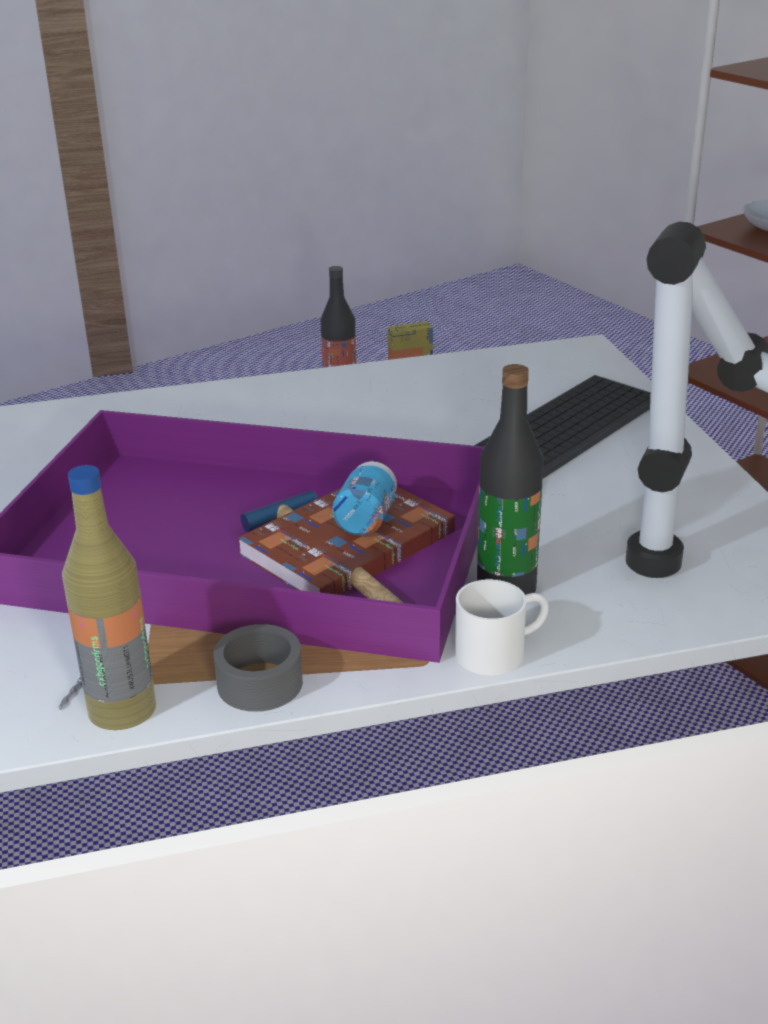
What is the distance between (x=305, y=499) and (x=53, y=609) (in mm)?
377

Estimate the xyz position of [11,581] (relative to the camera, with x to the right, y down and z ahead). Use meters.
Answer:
(-0.462, 0.086, 1.520)

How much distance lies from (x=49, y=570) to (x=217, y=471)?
38.8 centimetres

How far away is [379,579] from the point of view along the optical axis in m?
1.572

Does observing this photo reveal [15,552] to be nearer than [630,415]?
Yes

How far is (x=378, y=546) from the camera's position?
62.67 inches

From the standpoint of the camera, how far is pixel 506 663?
1.402 meters

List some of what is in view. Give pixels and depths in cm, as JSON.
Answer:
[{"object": "book", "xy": [336, 552], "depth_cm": 158.1}, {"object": "mug", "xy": [493, 636], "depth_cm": 137.8}]

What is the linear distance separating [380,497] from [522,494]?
8.55 inches

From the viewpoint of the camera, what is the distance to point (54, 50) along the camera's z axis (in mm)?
3377

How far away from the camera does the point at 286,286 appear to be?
13.623 feet

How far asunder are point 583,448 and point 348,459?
0.361 m

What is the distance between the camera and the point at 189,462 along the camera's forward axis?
184.9 centimetres

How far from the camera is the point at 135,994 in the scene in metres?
1.084

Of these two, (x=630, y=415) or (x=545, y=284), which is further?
(x=545, y=284)

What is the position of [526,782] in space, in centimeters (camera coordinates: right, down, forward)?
(12.5, 23.8, 107.6)

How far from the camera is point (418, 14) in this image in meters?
4.000

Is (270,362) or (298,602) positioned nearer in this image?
(298,602)
